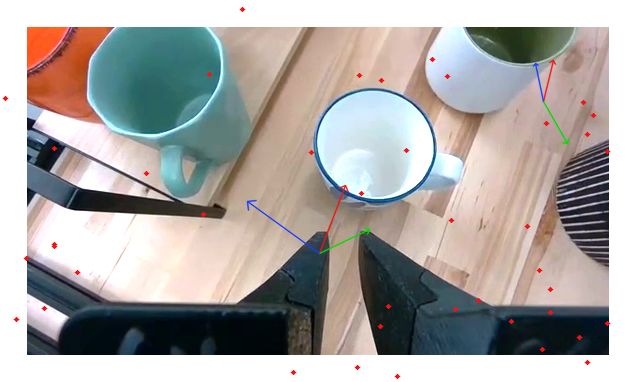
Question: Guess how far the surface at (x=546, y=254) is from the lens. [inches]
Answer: It's 11.3 inches away.

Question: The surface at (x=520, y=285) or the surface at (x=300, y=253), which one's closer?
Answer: Going with the surface at (x=300, y=253).

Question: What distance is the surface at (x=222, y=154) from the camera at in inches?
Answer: I'd say 9.8 inches.

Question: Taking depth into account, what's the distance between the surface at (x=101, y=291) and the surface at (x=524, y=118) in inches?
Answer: Roughly 18.7 inches.

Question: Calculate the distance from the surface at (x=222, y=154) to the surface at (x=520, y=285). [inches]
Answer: Somewhere around 11.9 inches.

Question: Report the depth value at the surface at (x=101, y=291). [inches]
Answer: 11.8 inches, roughly.

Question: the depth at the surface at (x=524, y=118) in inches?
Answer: Depth: 12.4 inches.

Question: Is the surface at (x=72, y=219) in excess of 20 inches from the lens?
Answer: nope

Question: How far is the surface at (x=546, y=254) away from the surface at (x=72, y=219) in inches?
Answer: Roughly 19.2 inches.

